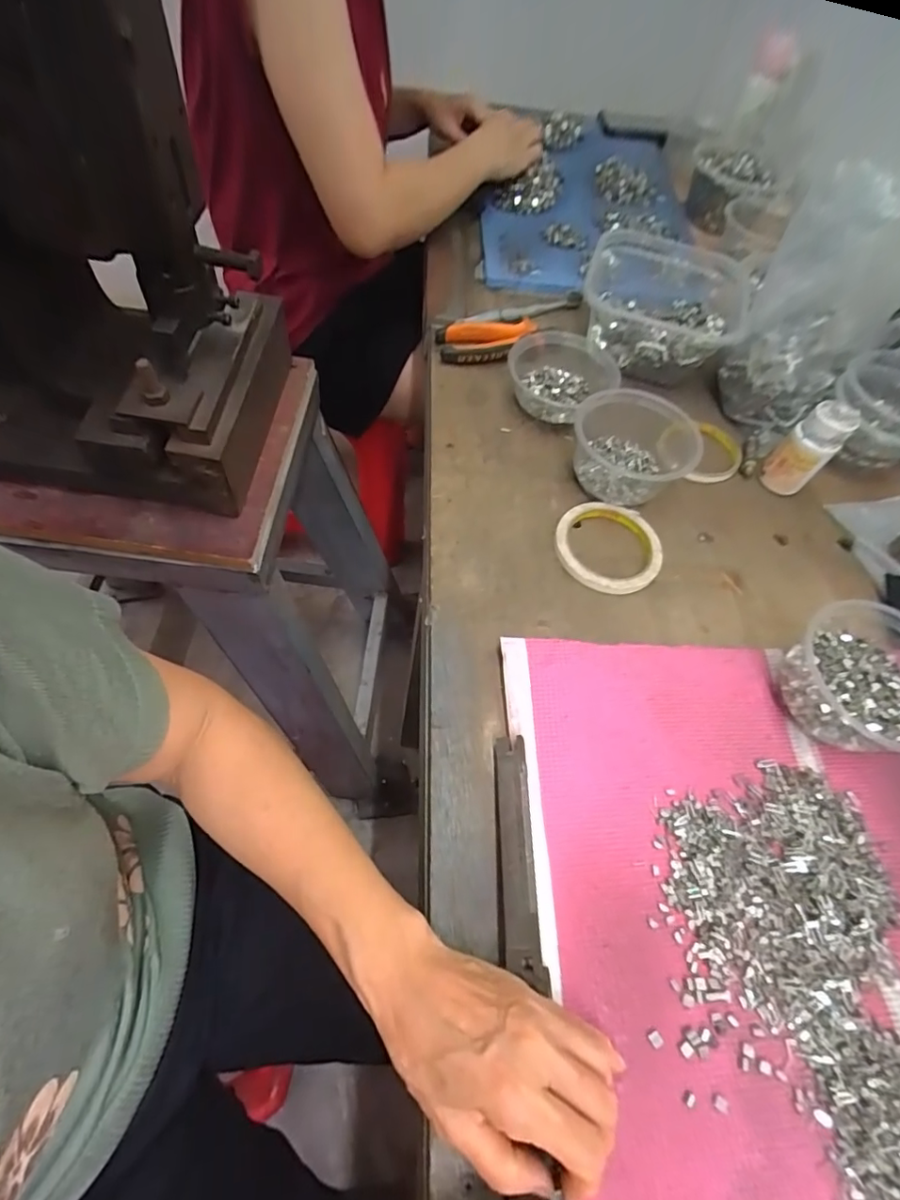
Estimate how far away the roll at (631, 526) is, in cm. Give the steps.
Endpoints: (555, 548), (662, 548)
Physical size ≈ 10.0 cm
Size in the image = 662 - 555 = 107 px
Focal length ≈ 530 px
Depth = focal length · physical size / size in the image = 530 · 10.0 / 107 = 49.5 cm
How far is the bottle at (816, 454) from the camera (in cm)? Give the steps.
Endpoints: (849, 404), (766, 489)
Physical size ≈ 11.7 cm
Size in the image = √((849 - 766)² + (489 - 404)²) = 119 px
Depth = focal length · physical size / size in the image = 530 · 11.7 / 119 = 52.1 cm
